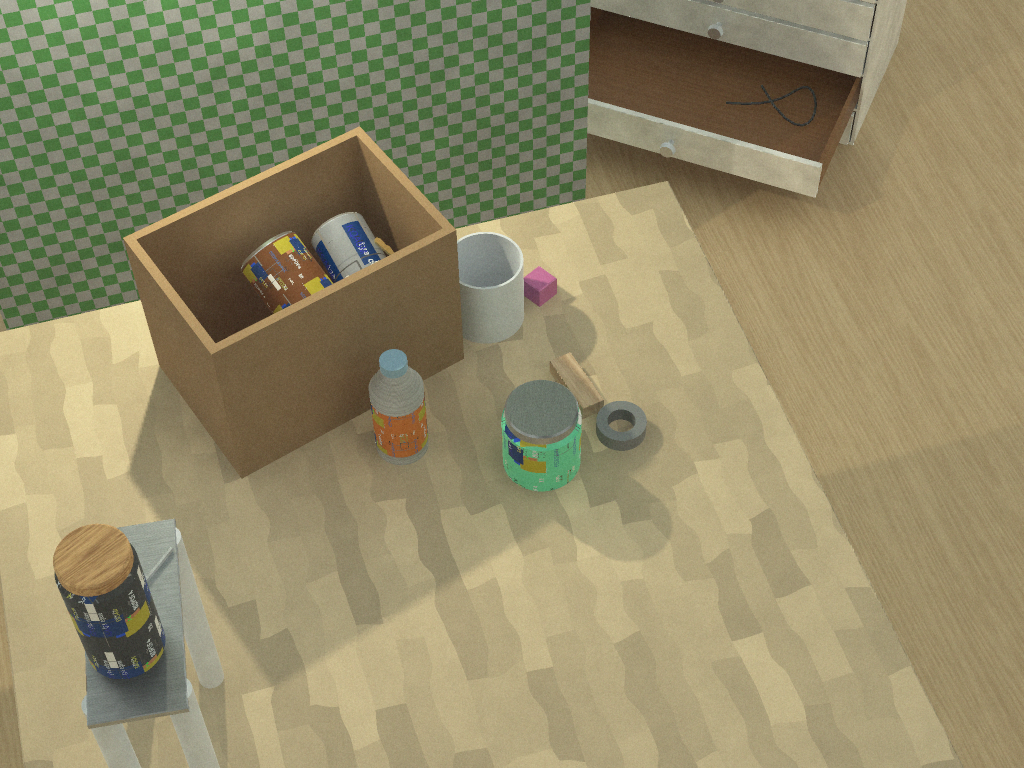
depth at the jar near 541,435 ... 1.80 metres
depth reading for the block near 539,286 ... 2.03 metres
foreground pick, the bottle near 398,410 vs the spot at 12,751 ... the bottle near 398,410
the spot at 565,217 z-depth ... 2.14 metres
